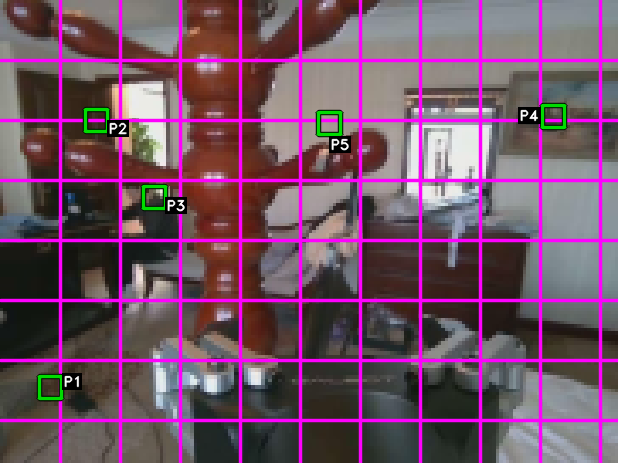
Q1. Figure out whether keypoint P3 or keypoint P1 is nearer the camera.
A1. Keypoint P1.

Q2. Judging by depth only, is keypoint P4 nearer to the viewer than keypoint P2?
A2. Yes.

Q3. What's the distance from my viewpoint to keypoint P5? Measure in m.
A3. Approximately 3.40 metres.

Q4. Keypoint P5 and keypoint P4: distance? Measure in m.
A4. Approximately 1.75 metres.

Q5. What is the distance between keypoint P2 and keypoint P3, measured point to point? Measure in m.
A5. Approximately 1.60 metres.

